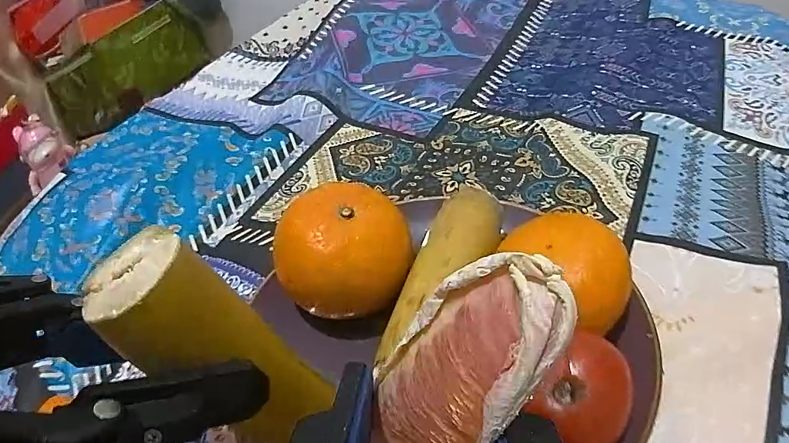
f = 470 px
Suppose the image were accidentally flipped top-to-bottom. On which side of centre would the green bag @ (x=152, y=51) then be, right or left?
Left
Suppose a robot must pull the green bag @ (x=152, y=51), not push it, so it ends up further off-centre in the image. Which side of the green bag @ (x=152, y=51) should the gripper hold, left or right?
Left
